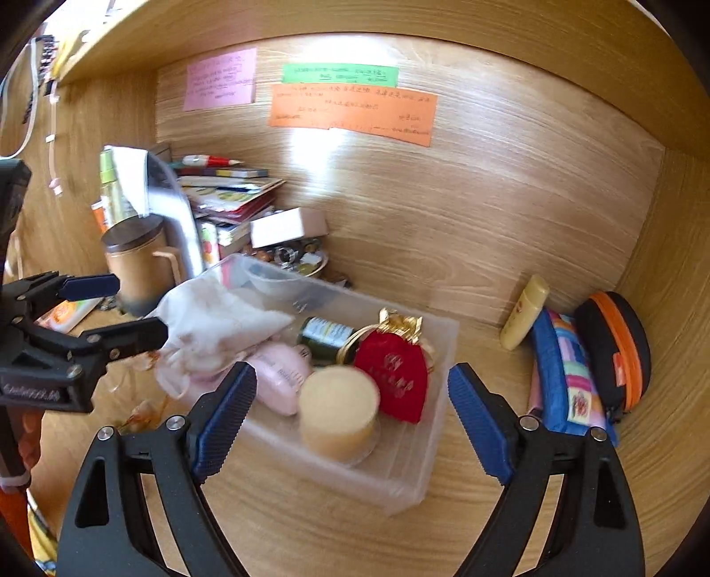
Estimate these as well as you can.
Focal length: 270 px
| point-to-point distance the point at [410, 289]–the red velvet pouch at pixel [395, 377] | 0.181 m |
